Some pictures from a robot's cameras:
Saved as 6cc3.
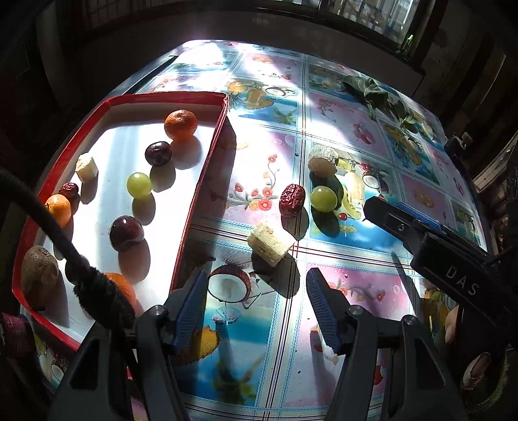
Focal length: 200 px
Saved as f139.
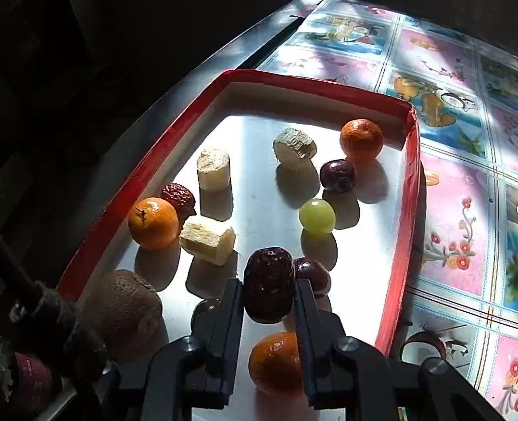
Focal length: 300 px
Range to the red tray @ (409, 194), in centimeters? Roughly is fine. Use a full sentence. The estimated depth of the red tray @ (409, 194) from the camera is 19 cm.
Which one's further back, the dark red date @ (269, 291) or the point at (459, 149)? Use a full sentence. Between the dark red date @ (269, 291) and the point at (459, 149), the more distant from the lens is the point at (459, 149).
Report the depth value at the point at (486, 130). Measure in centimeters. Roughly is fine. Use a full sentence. The distance between the lens and the point at (486, 130) is 25 cm.
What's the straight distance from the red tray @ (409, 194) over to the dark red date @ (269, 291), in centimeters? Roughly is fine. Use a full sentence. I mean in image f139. Between the red tray @ (409, 194) and the dark red date @ (269, 291), the distance is 13 cm.
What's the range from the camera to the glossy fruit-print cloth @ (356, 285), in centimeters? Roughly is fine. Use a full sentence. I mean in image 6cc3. From the lens, the glossy fruit-print cloth @ (356, 285) is about 15 cm away.
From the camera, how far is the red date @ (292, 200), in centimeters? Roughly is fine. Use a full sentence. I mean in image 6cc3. By my estimate, the red date @ (292, 200) is 16 cm from the camera.
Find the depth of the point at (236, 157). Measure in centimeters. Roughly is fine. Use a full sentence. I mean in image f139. The range from the camera to the point at (236, 157) is 25 cm.
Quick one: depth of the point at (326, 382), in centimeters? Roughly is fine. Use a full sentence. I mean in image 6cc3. Looking through the camera, the point at (326, 382) is about 11 cm away.
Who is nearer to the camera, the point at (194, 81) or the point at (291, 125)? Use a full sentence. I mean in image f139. Of the point at (194, 81) and the point at (291, 125), the shallower in depth is the point at (291, 125).
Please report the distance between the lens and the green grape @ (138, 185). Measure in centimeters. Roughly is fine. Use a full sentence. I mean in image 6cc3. The green grape @ (138, 185) is at a depth of 15 cm.
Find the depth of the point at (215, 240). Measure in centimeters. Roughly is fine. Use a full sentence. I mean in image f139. The camera is separated from the point at (215, 240) by 18 cm.
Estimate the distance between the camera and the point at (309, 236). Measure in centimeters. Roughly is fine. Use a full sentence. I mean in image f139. The depth at the point at (309, 236) is 20 cm.
